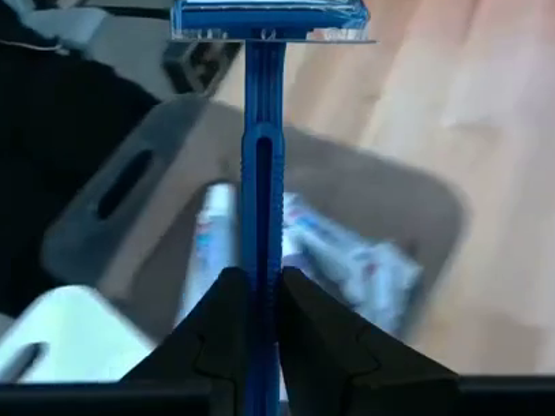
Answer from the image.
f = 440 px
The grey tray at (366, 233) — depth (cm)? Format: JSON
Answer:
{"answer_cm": 27.6}
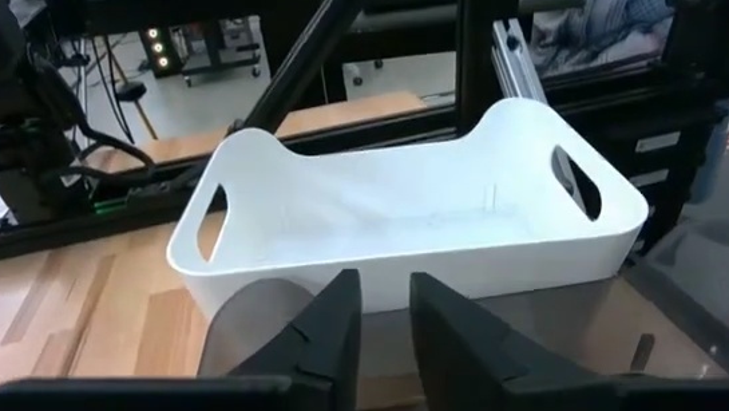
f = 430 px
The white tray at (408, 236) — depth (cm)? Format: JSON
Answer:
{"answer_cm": 29.2}
